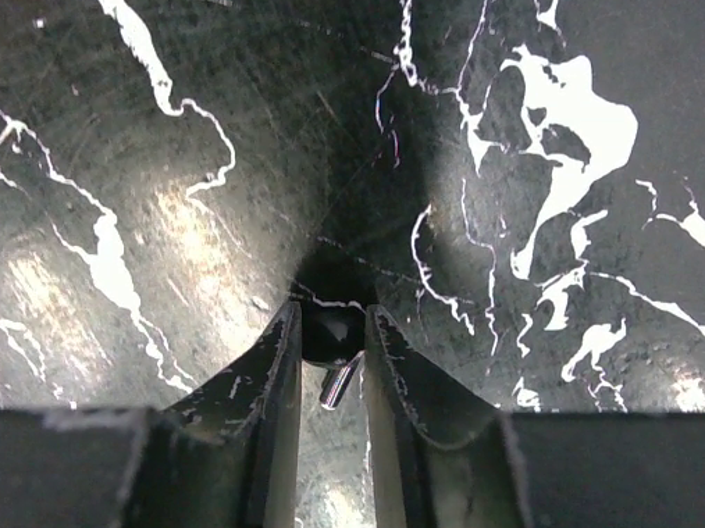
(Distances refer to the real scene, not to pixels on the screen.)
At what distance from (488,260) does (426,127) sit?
40 mm

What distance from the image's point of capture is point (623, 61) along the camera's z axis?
0.415ft

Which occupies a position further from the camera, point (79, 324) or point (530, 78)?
point (79, 324)

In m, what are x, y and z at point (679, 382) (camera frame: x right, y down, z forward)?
(0.096, 0.035, 0.162)

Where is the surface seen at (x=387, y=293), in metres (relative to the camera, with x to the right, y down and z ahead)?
(0.009, 0.008, 0.150)

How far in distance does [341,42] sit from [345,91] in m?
0.01

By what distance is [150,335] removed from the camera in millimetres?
155

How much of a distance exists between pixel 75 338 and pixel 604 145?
15.2cm

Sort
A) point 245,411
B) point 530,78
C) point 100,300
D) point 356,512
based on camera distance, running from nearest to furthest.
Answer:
1. point 245,411
2. point 530,78
3. point 100,300
4. point 356,512

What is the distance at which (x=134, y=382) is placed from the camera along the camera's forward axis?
16.1 cm

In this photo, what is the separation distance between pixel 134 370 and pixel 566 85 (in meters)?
0.14

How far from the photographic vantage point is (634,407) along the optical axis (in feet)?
0.54

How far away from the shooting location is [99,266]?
5.75 inches

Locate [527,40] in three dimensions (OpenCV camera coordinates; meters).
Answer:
(0.040, -0.052, 0.124)

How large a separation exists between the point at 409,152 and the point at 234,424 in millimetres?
84

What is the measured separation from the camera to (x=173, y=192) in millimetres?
138

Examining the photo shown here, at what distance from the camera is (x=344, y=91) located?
12.9 cm

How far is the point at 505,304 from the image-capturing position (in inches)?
5.96

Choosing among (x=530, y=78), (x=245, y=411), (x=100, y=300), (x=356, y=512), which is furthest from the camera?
(x=356, y=512)

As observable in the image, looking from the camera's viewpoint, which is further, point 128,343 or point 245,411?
point 128,343

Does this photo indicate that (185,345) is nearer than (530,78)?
No

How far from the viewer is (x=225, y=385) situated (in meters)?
0.09

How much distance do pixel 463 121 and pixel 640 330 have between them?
3.12 inches
